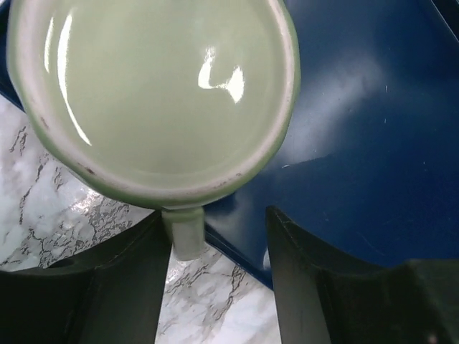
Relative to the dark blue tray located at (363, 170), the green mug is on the left in the image.
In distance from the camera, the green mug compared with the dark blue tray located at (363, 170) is closer.
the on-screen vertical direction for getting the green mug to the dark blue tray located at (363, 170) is down
